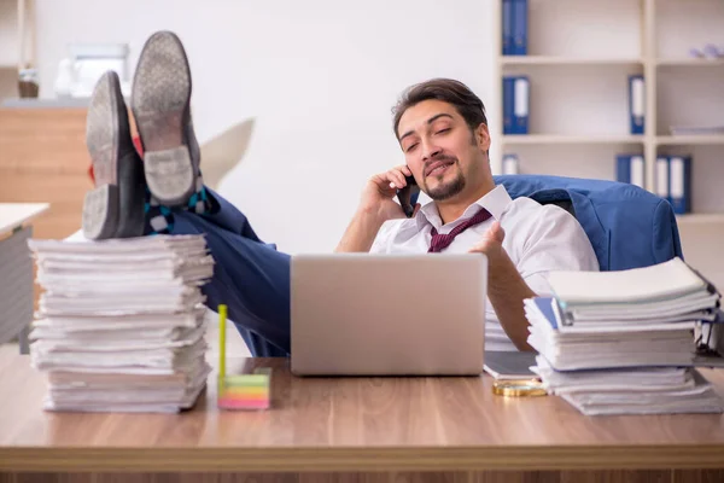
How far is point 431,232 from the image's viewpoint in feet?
8.63

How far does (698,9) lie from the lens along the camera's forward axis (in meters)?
5.41

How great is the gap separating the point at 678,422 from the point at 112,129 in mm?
910

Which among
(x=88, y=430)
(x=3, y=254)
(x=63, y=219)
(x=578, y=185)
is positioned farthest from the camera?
(x=63, y=219)

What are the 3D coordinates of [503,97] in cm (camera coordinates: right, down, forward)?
(73, -74, 526)

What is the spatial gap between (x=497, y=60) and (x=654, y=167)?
38.2 inches

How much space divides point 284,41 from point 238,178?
77 centimetres

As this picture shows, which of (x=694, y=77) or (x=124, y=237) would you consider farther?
(x=694, y=77)

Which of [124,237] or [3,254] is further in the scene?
[3,254]

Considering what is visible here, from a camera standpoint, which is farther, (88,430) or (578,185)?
(578,185)

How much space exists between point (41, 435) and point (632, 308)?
0.83 metres

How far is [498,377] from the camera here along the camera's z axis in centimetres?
164

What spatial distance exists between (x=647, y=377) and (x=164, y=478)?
685 millimetres

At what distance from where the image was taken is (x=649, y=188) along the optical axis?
5262 millimetres

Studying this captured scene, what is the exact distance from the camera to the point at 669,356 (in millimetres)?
1461

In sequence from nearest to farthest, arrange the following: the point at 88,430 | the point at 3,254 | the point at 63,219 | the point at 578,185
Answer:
1. the point at 88,430
2. the point at 578,185
3. the point at 3,254
4. the point at 63,219

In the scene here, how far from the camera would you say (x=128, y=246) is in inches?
58.4

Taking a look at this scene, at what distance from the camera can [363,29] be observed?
552 centimetres

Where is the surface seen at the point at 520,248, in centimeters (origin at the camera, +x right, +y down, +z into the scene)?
(37, 2, 237)

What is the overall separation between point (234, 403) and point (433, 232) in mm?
1219

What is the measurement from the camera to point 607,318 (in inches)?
56.8

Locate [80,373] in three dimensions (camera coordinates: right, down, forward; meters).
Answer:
(-0.41, 0.19, 1.49)

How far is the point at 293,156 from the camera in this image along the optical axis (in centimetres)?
559
